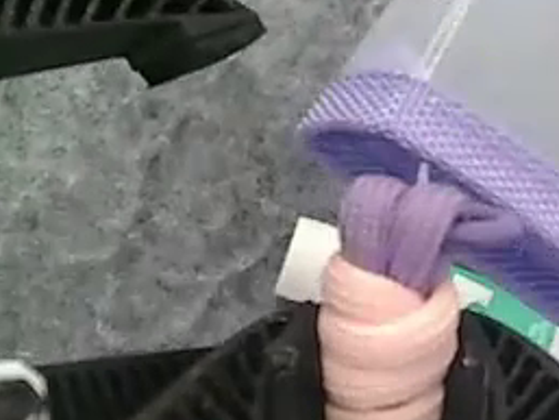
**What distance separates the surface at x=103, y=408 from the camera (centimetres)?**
14.0cm

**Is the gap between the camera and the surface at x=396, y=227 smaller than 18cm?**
yep

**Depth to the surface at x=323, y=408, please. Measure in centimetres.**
13.6cm

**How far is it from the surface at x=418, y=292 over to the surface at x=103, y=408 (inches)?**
1.8in

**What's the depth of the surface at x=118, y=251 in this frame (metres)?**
0.256m

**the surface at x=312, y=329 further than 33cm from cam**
nope

